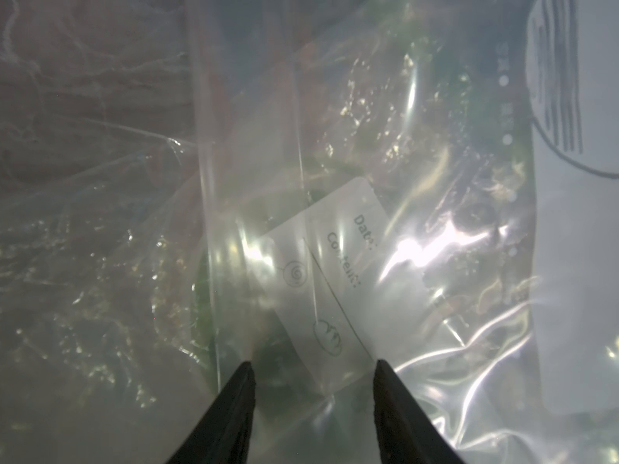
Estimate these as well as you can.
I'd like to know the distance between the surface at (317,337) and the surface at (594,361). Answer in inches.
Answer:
As the crow flies, the surface at (317,337) to the surface at (594,361) is 4.5 in.
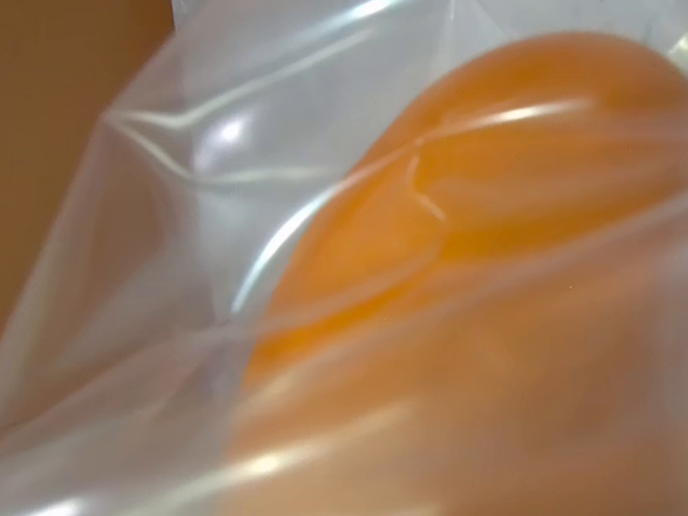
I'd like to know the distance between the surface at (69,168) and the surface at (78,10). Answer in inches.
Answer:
As the crow flies, the surface at (69,168) to the surface at (78,10) is 4.9 in.
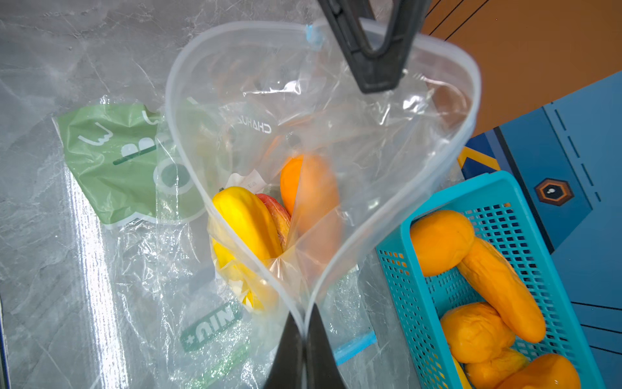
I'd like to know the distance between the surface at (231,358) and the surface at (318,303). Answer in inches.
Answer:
As the crow flies, the surface at (231,358) to the surface at (318,303) is 4.8 in.
